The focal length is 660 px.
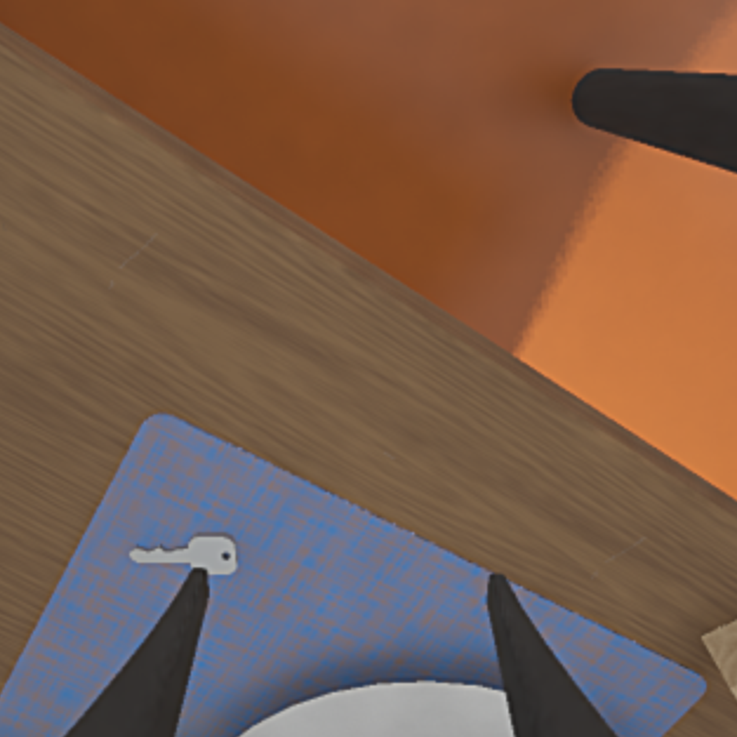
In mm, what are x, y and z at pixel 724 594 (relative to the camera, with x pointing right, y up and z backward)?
(154, -96, -307)

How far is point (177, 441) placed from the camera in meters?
0.27

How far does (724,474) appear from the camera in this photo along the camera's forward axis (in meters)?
1.28

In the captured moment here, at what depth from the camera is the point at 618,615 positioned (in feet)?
1.03

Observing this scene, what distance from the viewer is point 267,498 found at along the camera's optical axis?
28.5 centimetres

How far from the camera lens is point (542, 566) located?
0.30 m

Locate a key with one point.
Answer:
(196, 552)

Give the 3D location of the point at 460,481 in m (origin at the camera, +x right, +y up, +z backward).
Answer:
(0.037, -0.045, -0.283)

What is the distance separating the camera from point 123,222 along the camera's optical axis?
23.4 centimetres

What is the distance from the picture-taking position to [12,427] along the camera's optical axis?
0.27 m

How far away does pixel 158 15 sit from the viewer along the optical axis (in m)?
0.92
